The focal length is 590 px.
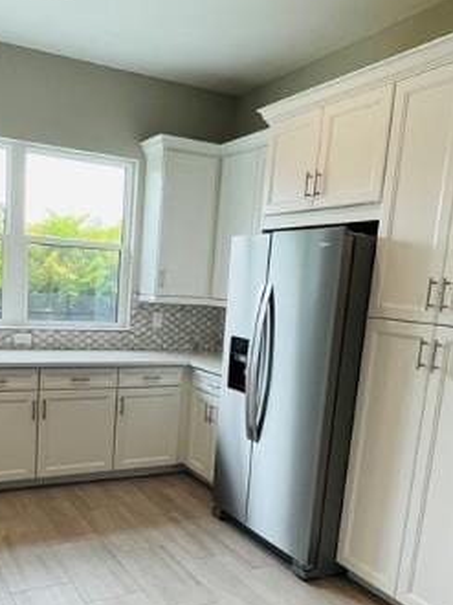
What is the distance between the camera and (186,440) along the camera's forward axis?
162 inches

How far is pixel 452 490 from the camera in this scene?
7.94 ft

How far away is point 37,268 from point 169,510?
1.93 metres

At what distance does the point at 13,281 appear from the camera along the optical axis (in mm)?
4014

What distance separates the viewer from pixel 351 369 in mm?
2828

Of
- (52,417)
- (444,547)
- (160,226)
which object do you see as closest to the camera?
(444,547)

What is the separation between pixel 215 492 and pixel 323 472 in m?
0.87

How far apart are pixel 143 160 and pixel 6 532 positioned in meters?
2.81

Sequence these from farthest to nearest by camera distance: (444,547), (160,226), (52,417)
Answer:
(160,226) > (52,417) > (444,547)

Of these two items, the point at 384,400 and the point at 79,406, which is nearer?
the point at 384,400

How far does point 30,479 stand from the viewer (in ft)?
11.6

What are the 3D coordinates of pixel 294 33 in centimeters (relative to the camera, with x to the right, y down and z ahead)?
(35, -152, 377)

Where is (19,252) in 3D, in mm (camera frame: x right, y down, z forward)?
(-1462, -327, 4036)

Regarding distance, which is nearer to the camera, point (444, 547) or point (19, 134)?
point (444, 547)

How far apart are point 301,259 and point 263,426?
2.87 feet

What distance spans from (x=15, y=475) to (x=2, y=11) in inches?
108

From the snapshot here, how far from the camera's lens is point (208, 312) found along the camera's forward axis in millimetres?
4868

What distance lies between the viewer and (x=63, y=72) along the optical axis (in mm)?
4172

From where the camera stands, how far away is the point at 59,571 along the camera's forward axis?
8.57 ft

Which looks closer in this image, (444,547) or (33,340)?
(444,547)

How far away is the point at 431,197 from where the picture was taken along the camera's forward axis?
2.62 m

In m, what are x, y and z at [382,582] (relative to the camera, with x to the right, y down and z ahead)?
(0.69, 1.28, 2.64)

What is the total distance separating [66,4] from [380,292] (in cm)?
231
